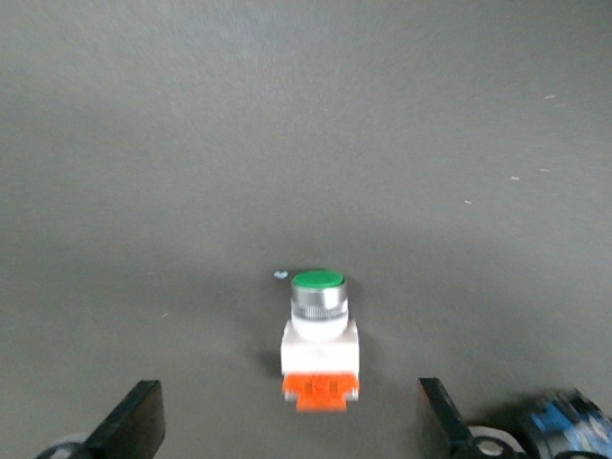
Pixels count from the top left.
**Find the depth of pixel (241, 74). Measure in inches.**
Somewhere near 8 inches.

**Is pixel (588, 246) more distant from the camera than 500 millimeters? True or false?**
false

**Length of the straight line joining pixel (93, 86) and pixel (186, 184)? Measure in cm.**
I'd say 6 centimeters.

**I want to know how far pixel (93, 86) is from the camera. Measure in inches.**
About 8 inches from the camera.

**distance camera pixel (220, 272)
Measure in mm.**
Close to 225 millimeters.

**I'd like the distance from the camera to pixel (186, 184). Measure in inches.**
9 inches or so.

